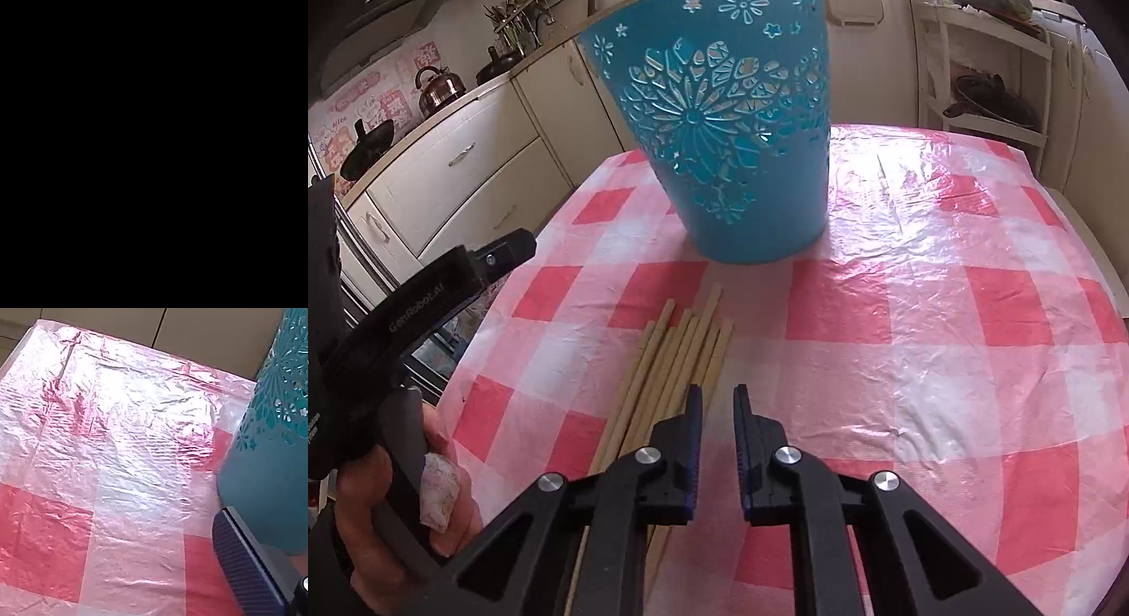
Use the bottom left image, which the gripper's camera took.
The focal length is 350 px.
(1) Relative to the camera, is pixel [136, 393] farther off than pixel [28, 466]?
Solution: Yes.
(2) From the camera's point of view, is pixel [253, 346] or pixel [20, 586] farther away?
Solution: Pixel [253, 346].
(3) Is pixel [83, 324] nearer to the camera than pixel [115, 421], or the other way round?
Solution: Pixel [115, 421].
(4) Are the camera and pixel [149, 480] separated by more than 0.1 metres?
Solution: Yes.
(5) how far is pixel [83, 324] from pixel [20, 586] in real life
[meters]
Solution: 1.018 metres.
